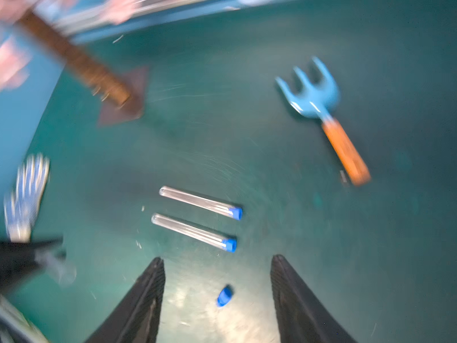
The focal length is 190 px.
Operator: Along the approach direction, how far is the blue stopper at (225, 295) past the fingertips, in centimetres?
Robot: 10.2 centimetres
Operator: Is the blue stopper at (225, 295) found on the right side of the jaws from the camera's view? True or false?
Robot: true
